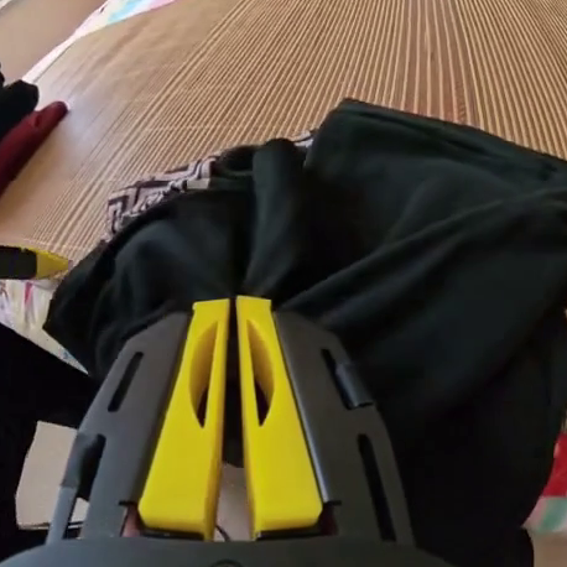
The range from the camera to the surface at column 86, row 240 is 344 millimetres.
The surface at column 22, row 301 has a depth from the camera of 325 millimetres.
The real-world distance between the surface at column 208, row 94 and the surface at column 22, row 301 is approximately 356 millimetres.
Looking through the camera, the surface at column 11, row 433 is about 379 millimetres away.
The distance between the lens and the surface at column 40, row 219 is 398 millimetres.
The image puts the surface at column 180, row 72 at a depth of 491 millimetres.
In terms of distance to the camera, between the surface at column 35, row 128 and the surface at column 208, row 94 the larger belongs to the surface at column 35, row 128.
